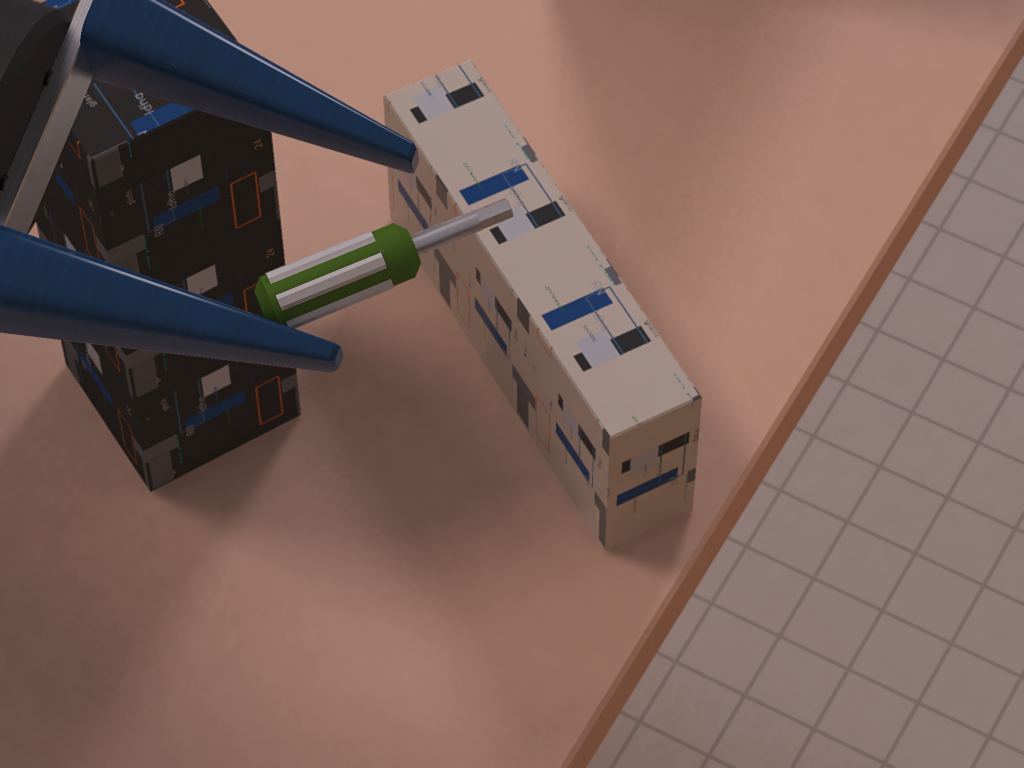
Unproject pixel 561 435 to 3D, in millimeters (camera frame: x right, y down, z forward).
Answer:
(19, 20, 1231)

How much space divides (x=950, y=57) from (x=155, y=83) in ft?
1.71

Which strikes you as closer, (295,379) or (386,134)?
(386,134)

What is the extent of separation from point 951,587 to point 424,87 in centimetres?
89.1

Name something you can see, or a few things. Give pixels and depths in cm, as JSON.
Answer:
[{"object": "box", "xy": [547, 311], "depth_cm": 120.6}]

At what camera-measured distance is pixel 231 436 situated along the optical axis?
1.26 metres

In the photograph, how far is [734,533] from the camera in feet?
6.84

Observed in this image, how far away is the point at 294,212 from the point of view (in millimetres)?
1333

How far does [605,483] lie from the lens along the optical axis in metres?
1.20

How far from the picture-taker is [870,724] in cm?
200.9

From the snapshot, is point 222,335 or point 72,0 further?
point 72,0

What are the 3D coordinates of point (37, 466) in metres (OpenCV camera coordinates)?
(-0.185, 0.032, 1.265)

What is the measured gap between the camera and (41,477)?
126.2cm

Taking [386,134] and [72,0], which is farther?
[72,0]

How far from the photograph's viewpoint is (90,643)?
1.22m

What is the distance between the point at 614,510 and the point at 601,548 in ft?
0.09

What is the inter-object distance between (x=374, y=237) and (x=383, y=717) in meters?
0.32

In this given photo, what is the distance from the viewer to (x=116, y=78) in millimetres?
957
